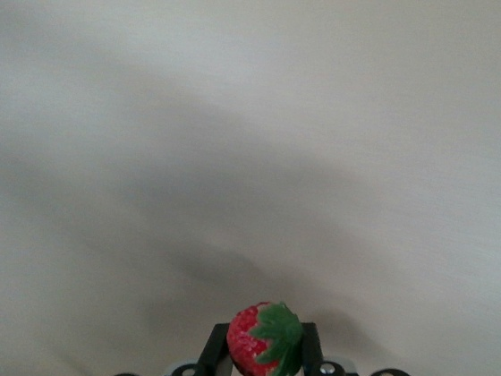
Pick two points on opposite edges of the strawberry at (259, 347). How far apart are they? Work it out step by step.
Actual size ~ 3.0 cm
Edge pixels: (233, 361), (301, 327)
Size in pixels = sqrt((301 - 233)**2 + (361 - 327)**2) = 76 px
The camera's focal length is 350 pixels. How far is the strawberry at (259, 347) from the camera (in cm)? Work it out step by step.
Distance from the camera = focal length * actual size / size in pixels = 350 * 3.0 / 76 = 13.8 cm
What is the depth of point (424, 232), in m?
0.181
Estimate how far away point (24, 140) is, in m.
0.244
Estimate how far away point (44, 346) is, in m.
0.239
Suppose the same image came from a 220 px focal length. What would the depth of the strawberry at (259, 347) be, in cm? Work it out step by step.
Distance from the camera = focal length * actual size / size in pixels = 220 * 3.0 / 76 = 8.7 cm
